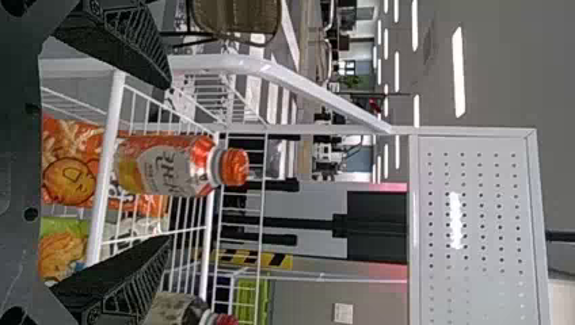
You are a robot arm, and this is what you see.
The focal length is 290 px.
Q1. If you measured straight from the point at x=235, y=61 to the orange bottle near x=166, y=165 with a ruler, what would you get? Use a full sentence.
A1. The distance from the point at x=235, y=61 to the orange bottle near x=166, y=165 is 121 mm.

Q2. Say the depth of the orange bottle near x=166, y=165. Tell me briefly.
A2. The orange bottle near x=166, y=165 sits 285 mm from the camera.

Q3. Calculate the distance from the point at x=376, y=309 to the point at x=435, y=309. Use a full sentence.
A3. The direct distance between the point at x=376, y=309 and the point at x=435, y=309 works out to 1677 mm.

Q4. Is the gap between the camera and the point at x=235, y=61 smaller than 100 mm? Write 1 for yes and 0 for no.
A4. 0

Q5. Please tell me the depth of the point at x=400, y=197 as seen from the camera. Use a full sentence.
A5. The point at x=400, y=197 lies at roughly 1403 mm from the camera.

